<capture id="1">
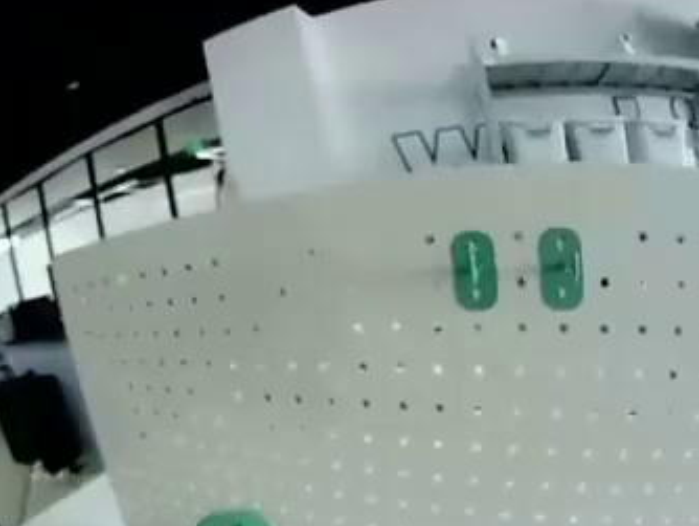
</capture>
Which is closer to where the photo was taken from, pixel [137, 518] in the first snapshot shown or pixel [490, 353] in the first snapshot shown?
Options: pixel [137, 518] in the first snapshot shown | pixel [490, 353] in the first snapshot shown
pixel [490, 353] in the first snapshot shown

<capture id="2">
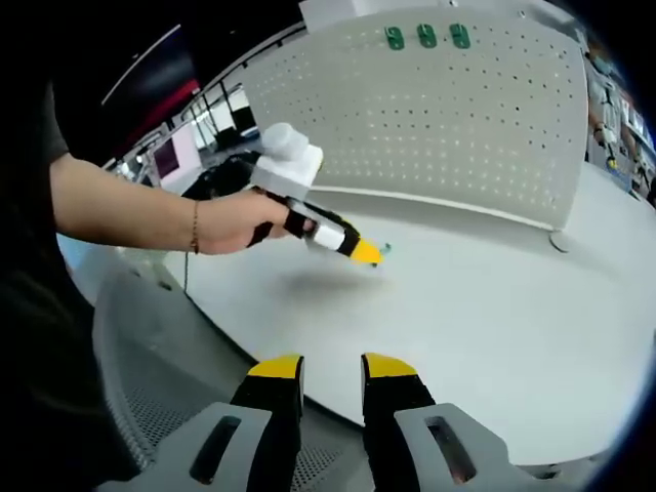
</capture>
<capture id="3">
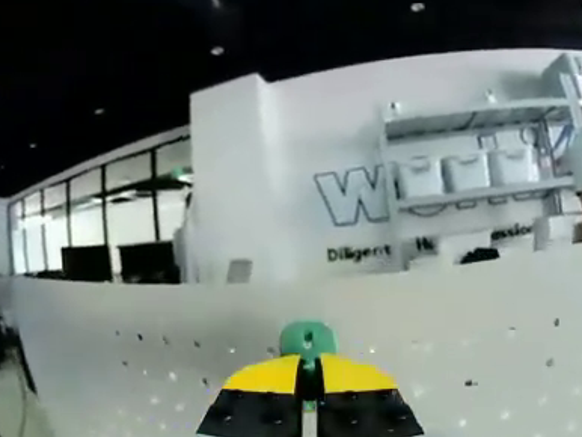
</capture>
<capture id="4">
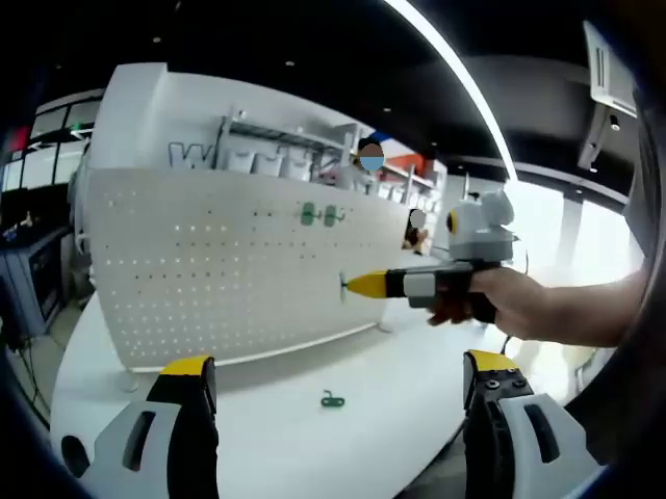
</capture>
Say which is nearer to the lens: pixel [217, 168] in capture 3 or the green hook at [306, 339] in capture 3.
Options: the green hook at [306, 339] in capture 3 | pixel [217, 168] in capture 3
the green hook at [306, 339] in capture 3

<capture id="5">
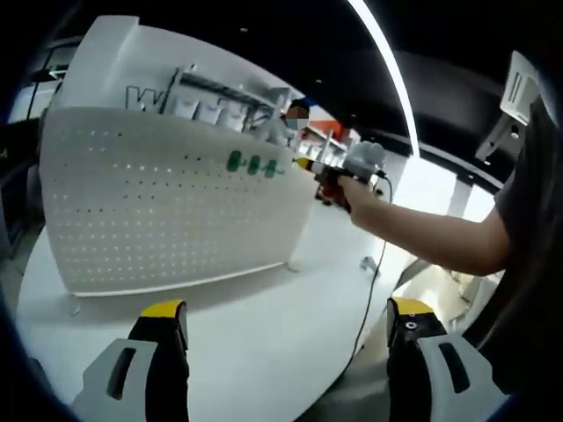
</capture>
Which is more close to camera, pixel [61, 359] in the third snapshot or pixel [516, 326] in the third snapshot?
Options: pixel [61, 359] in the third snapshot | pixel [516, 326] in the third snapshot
pixel [516, 326] in the third snapshot

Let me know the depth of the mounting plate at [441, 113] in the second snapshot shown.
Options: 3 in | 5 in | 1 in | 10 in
10 in

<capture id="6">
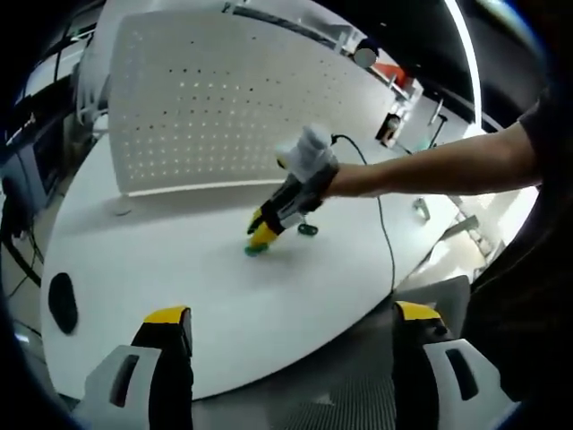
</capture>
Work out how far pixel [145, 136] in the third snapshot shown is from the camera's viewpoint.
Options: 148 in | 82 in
148 in

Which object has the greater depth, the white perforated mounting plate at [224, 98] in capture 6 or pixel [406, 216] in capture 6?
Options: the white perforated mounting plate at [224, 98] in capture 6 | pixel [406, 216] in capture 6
pixel [406, 216] in capture 6

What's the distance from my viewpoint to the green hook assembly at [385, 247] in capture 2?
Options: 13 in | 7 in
13 in

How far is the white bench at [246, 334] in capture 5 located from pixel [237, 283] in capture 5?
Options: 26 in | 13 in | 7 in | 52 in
7 in

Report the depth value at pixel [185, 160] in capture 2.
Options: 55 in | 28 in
28 in

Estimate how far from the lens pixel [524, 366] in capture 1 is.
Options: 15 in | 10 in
10 in

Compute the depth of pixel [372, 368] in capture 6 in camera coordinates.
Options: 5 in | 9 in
9 in

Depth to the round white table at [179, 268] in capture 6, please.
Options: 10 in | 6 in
10 in

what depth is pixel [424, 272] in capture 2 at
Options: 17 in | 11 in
11 in

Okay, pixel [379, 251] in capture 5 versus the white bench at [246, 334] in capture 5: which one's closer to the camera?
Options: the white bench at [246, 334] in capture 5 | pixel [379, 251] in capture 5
the white bench at [246, 334] in capture 5

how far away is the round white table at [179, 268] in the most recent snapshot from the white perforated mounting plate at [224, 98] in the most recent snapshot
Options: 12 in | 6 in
12 in

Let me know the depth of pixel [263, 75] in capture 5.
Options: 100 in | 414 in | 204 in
100 in

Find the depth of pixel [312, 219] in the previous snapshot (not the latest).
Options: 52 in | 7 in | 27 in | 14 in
52 in

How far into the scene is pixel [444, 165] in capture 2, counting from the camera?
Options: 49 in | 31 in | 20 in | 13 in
13 in

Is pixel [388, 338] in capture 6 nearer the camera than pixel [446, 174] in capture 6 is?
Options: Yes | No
No

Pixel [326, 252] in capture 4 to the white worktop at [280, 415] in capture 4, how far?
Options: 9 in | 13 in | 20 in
13 in

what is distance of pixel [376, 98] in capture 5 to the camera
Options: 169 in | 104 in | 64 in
104 in

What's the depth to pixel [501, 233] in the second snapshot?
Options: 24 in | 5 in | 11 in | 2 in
11 in

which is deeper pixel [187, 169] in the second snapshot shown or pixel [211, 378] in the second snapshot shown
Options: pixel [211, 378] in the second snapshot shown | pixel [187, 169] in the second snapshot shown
pixel [187, 169] in the second snapshot shown

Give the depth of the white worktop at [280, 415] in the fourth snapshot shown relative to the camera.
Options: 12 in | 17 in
12 in

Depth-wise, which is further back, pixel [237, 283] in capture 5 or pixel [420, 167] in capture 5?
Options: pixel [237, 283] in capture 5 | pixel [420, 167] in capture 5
pixel [420, 167] in capture 5

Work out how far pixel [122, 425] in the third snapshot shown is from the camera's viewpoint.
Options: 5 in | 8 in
8 in

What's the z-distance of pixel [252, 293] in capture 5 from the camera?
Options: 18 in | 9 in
18 in

